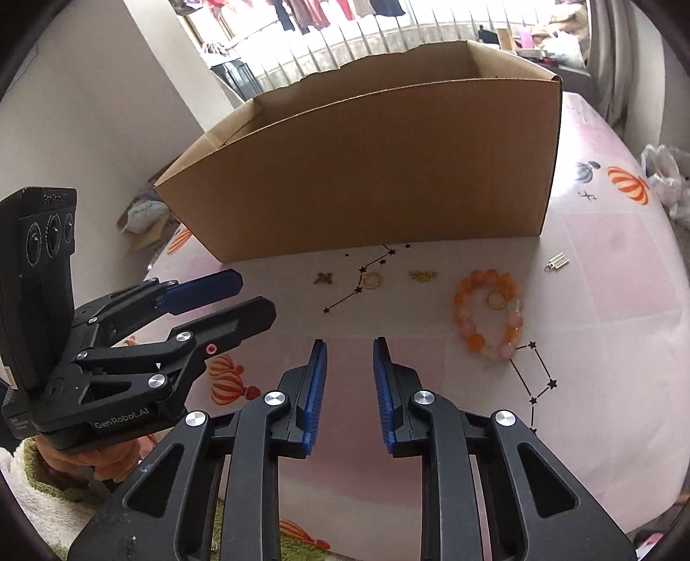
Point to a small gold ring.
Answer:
(496,300)

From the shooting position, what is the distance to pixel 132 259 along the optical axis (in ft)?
3.321

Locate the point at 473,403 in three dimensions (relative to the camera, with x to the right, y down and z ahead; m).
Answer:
(0.061, 0.060, 0.113)

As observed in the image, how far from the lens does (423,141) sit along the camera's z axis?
112mm

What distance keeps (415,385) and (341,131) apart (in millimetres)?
115

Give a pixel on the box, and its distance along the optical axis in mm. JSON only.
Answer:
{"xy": [388, 173], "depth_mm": 133}

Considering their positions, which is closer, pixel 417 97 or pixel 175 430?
pixel 175 430

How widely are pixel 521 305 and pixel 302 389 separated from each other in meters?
0.127

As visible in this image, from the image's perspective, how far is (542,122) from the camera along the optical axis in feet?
0.272

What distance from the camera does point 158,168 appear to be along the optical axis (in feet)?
3.218

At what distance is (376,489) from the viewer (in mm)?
103

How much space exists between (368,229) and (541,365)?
0.137 meters

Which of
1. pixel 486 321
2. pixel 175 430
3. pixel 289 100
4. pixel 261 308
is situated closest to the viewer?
pixel 175 430

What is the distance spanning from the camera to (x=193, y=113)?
0.779m

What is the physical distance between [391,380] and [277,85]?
252.4 centimetres

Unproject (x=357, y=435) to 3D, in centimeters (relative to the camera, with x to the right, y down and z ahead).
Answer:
(0.2, 8.0, 12.4)

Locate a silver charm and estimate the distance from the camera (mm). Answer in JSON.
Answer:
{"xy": [559, 261], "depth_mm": 136}

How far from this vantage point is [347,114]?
105mm

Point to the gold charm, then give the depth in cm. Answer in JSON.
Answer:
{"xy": [424, 275], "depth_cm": 16.7}

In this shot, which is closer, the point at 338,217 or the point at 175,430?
the point at 175,430

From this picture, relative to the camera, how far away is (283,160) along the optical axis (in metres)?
0.133
